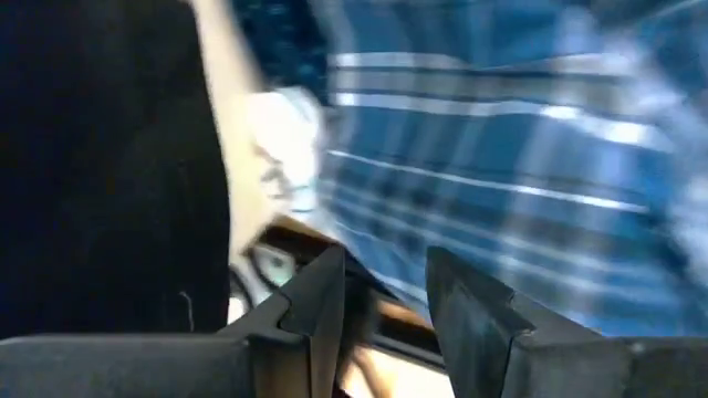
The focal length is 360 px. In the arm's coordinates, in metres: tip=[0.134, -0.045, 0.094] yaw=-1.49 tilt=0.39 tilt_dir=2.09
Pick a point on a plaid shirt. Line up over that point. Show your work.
Plaid shirt: pixel (531, 144)
Going straight down, the gripper lands at: (416, 206)
Offset right in the image ≈ 0.035 m
Offset up in the image ≈ 0.029 m
Image right, in the arm's axes = (cos(yaw), sin(yaw)) = (cos(-1.49), sin(-1.49)) = (0.081, -0.997)
Image up, in the arm's axes = (-sin(yaw), cos(yaw)) = (0.997, 0.081)
Move = offset right * image right + offset up * image up = 0.035 * (0.081, -0.997) + 0.029 * (0.997, 0.081) = (0.032, -0.033) m
New position = tip + move = (0.134, -0.045) + (0.032, -0.033) = (0.166, -0.078) m
Distance to move = sqrt(0.032^2 + (-0.033)^2) = 0.046 m
Already lined up (within 0.02 m)? 0.046 >= 0.02, so no
